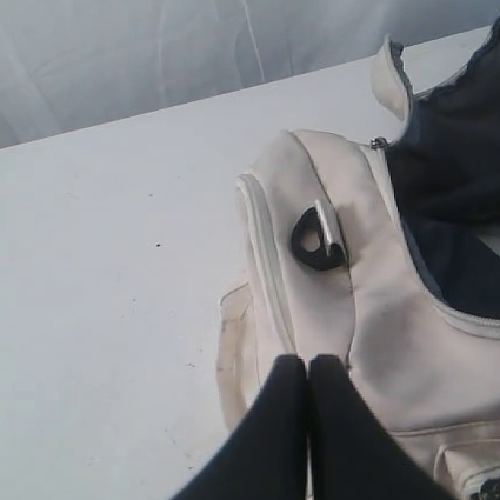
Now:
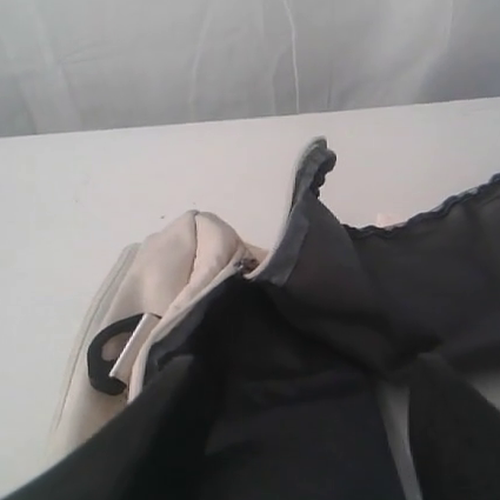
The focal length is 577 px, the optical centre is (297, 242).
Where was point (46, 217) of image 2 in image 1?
[45, 218]
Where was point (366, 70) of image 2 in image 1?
[321, 33]
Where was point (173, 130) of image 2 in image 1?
[149, 120]
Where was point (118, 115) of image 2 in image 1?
[95, 117]
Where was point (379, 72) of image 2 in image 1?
[334, 33]
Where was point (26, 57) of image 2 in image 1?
out of view
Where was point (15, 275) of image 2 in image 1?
[27, 273]
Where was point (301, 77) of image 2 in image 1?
[261, 50]
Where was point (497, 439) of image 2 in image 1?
on the gripper
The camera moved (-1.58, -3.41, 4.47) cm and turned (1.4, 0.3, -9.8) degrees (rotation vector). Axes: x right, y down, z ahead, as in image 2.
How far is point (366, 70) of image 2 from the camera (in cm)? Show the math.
Same point in image 1: (321, 33)
Lens distortion: small
Without the rotation = (321, 33) rotated by (-1.4, -0.3, 9.8) degrees = (352, 56)
Shift in x = 352 - 366 = -14 px
Pixels from centre = 352 - 297 = 55 px
Depth = (focal length * move right - pixels from centre * move ahead) / shift = (577 * (-1.58) - 55 * 4.47) / (-14) = (-911.66 - 245.85) / (-14) = -1157.51 / (-14) = 82.7 cm
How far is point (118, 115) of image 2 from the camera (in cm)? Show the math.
Same point in image 1: (95, 117)
Lens distortion: small
Without the rotation = (95, 117) rotated by (-1.4, -0.3, 9.8) degrees = (116, 99)
Shift in y = 99 - 115 = -16 px
Pixels from centre = 99 - 242 = -143 px
Depth = (focal length * move down - pixels from centre * move ahead) / shift = (577 * (-3.41) - (-143) * 4.47) / (-16) = (-1967.57 - (-639.21)) / (-16) = -1328.36 / (-16) = 83.0 cm
